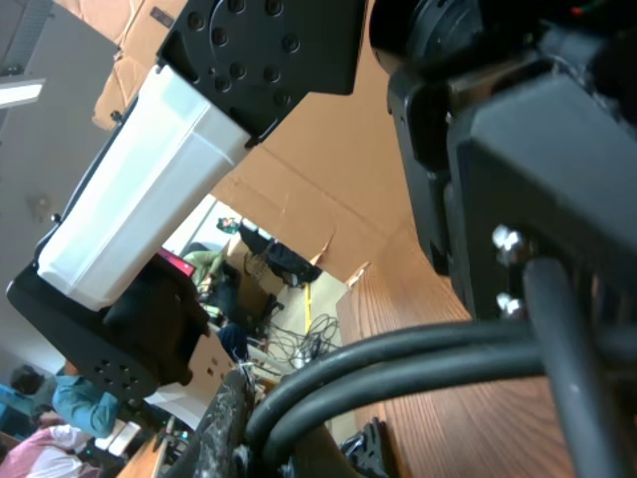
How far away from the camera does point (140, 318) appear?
30.2 centimetres

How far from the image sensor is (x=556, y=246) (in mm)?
81

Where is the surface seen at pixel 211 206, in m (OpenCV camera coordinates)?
(-0.950, -0.288, 3.748)

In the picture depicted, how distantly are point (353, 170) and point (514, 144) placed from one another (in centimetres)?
84.2

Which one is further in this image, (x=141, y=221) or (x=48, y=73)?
(x=48, y=73)

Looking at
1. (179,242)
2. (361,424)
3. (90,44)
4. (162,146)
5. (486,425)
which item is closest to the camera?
(162,146)

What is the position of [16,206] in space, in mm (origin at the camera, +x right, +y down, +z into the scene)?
(-2706, -292, 3593)

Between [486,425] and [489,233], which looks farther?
[486,425]

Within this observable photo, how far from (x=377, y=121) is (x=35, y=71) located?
11.337 feet

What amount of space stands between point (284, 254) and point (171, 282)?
3.249 metres

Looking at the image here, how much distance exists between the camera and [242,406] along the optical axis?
0.241 feet

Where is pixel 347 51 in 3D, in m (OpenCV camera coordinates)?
(0.010, -0.068, 0.156)

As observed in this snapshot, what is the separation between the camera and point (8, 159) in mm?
3414

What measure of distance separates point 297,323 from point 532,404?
3.065 metres

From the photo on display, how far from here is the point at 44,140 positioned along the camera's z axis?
11.151 ft

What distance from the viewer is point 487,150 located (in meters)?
0.076

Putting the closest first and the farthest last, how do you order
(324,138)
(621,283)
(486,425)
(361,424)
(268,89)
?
(621,283) → (268,89) → (486,425) → (361,424) → (324,138)

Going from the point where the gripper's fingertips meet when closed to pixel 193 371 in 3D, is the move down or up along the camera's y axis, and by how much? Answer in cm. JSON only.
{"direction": "down", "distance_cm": 6.7}

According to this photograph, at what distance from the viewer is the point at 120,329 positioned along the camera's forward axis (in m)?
0.286

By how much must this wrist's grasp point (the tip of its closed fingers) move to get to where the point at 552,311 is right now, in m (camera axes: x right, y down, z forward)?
(0.041, -0.025, -0.034)

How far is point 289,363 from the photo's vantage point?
127.60 inches

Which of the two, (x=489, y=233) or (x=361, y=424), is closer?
(x=489, y=233)

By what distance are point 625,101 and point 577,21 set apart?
1.9 centimetres

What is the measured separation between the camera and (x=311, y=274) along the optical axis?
11.916 feet

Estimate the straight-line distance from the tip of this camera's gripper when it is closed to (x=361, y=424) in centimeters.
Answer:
64.3

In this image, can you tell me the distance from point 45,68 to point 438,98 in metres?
3.979

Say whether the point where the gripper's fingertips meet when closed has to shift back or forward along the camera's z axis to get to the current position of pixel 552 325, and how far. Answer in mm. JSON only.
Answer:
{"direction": "back", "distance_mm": 36}
